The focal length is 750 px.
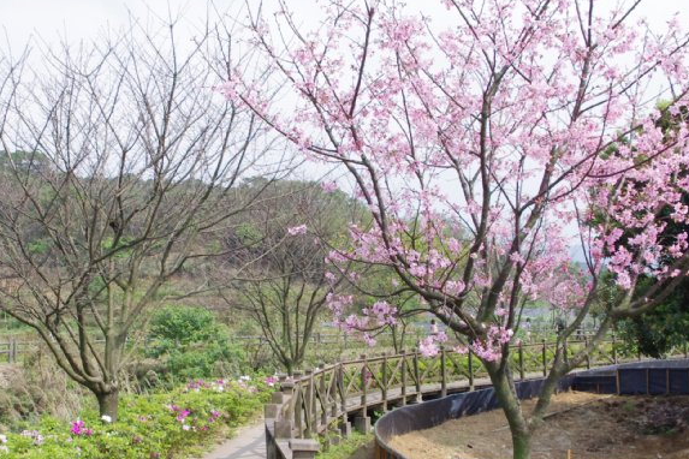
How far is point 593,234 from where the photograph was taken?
5.51m

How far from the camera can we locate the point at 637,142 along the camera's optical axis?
5.43 metres

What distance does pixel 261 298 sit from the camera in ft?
50.8

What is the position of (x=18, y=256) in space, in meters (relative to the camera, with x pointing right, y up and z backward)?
(-3.22, -0.26, -7.24)

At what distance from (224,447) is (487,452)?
525 centimetres

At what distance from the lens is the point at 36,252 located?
26.2 ft

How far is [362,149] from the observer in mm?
5130

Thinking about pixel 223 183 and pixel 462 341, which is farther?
pixel 223 183

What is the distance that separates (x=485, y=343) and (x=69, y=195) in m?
5.03

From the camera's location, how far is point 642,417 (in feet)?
54.7

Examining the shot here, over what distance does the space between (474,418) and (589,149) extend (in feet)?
41.9

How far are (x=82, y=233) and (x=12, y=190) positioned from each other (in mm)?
978

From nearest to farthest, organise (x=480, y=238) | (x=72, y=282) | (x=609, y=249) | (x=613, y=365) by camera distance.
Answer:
(x=480, y=238) → (x=609, y=249) → (x=72, y=282) → (x=613, y=365)

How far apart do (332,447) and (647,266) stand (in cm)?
795

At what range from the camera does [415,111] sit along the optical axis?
5.49 metres

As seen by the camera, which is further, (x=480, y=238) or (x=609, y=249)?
(x=609, y=249)

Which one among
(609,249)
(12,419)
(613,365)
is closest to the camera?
(609,249)

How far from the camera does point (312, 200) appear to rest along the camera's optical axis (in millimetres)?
14070

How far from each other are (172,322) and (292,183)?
1115 centimetres

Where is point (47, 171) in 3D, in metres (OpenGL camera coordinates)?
(-3.07, 0.61, -7.67)

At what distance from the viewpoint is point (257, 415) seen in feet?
48.0

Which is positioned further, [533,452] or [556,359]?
[533,452]

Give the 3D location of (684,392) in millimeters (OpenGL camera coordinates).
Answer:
(8198, -3962, -18646)
